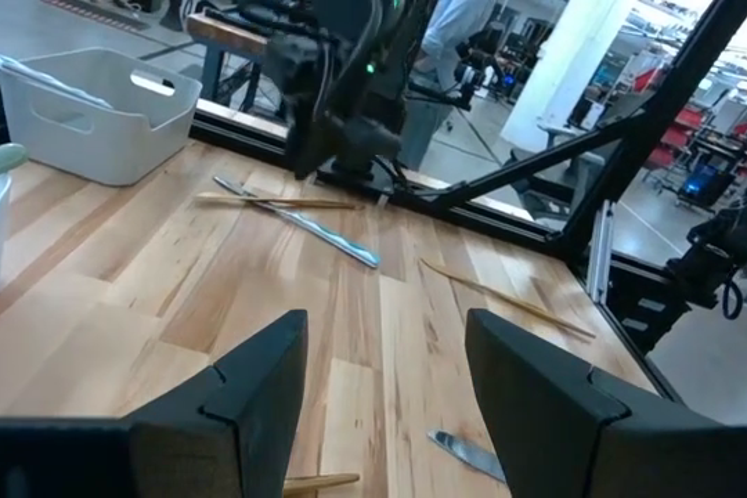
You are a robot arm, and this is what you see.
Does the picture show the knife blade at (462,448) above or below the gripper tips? below
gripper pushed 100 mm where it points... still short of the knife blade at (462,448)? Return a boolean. true
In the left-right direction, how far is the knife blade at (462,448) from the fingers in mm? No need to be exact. right: 69 mm
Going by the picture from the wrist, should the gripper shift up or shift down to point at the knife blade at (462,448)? down
